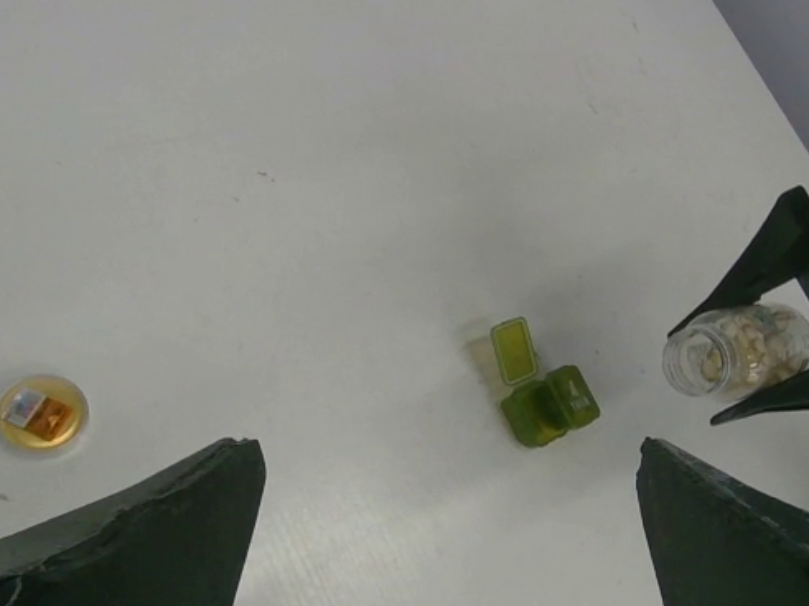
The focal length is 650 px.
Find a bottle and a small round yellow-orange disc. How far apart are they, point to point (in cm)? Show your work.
Bottle: at (732, 353), depth ~ 32.8 cm
Small round yellow-orange disc: at (43, 410), depth ~ 30.7 cm
Difference in the image plane ~ 34.0 cm
Depth difference = 32.8 - 30.7 = 2.1 cm
Total distance = sqrt(difference in the image plane**2 + depth difference**2) = sqrt(34.0**2 + 2.1**2) = 34.1 cm
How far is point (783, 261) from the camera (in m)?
0.320
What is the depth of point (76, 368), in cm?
33.0
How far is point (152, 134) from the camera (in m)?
0.391
